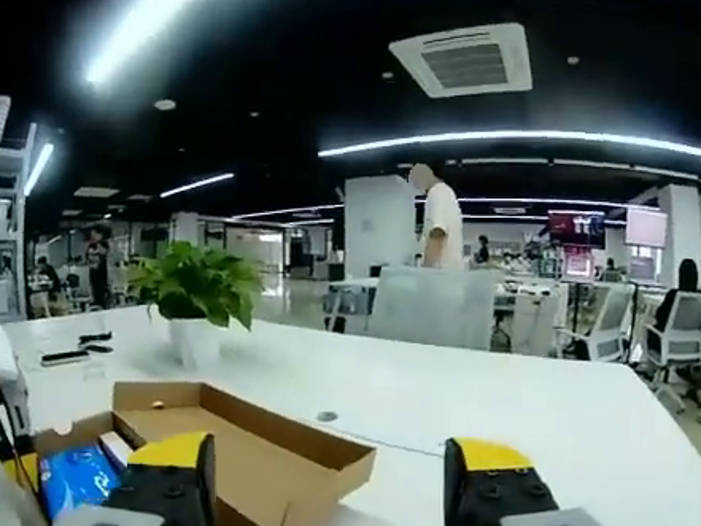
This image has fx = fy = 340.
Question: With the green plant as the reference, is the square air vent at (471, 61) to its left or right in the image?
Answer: right

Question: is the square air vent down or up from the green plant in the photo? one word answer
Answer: up

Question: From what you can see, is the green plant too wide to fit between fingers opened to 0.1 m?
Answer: yes

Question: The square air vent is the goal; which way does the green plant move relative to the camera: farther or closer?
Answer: farther

